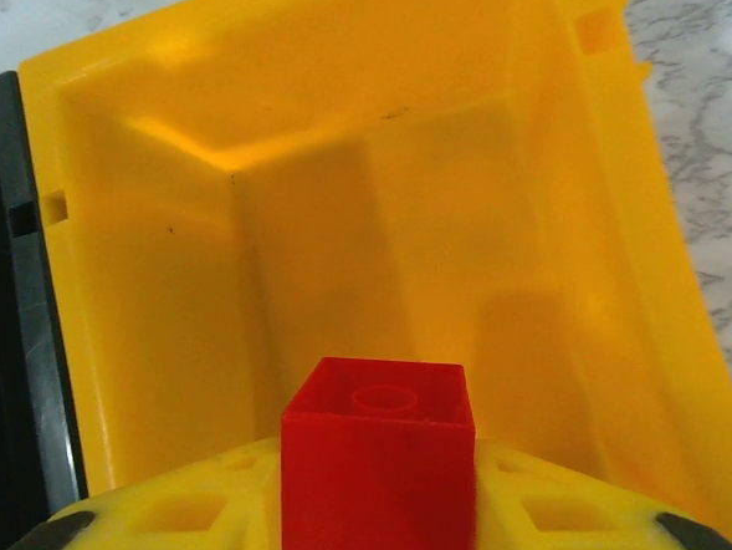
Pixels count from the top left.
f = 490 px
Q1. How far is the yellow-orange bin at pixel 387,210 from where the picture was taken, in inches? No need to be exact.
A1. roughly 7 inches

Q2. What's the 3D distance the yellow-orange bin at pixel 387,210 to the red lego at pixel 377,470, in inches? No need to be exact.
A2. roughly 4 inches

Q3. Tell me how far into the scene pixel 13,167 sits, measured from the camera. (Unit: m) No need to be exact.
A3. roughly 0.11 metres

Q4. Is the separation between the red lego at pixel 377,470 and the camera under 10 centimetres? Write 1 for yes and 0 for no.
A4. 1

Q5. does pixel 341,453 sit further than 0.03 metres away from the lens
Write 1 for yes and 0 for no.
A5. 1

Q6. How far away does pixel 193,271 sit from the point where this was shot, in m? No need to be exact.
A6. roughly 0.14 metres

